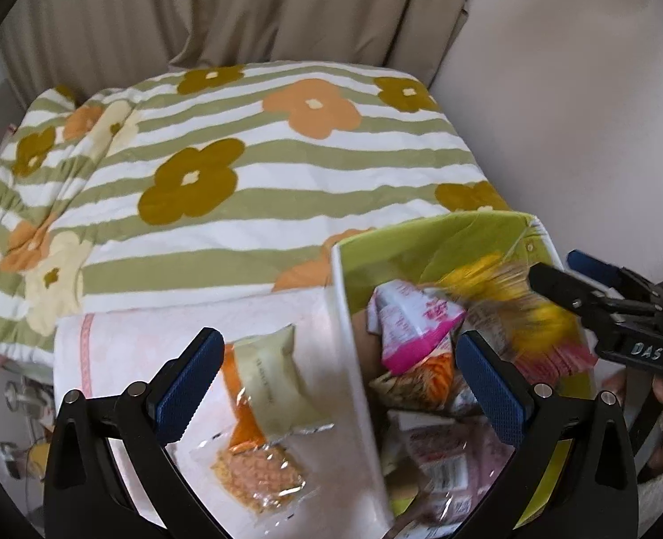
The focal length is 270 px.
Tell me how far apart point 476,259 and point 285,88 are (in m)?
0.734

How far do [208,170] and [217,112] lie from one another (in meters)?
0.258

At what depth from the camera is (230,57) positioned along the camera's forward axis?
83.7 cm

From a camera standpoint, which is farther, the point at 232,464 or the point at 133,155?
the point at 133,155

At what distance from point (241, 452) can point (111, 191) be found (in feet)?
2.314

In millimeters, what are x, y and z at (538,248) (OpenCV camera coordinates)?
(247, -21, 260)

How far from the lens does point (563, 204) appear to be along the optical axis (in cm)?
57.6

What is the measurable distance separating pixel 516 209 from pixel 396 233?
0.811m

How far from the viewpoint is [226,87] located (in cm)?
72.4

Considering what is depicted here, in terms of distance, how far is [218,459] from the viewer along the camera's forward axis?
0.220m

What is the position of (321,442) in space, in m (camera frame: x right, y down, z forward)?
(-0.013, 0.189, 0.257)

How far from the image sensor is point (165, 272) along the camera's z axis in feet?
1.464

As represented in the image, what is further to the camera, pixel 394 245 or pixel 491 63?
pixel 491 63

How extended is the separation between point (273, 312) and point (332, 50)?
3.712 feet

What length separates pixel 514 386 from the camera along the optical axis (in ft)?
0.221

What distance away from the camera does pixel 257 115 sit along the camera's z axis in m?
0.643

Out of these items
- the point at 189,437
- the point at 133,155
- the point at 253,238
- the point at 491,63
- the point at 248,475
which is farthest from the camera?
the point at 491,63

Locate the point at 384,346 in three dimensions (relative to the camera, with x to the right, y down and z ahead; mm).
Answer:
(46, 67, 229)

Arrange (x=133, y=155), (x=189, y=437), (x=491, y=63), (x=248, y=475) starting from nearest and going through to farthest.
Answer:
1. (x=248, y=475)
2. (x=189, y=437)
3. (x=133, y=155)
4. (x=491, y=63)

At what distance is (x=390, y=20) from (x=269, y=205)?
3.376 ft

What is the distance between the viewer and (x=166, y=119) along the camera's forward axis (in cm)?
66.1

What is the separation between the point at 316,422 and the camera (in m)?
0.238

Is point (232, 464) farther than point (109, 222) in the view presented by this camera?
No
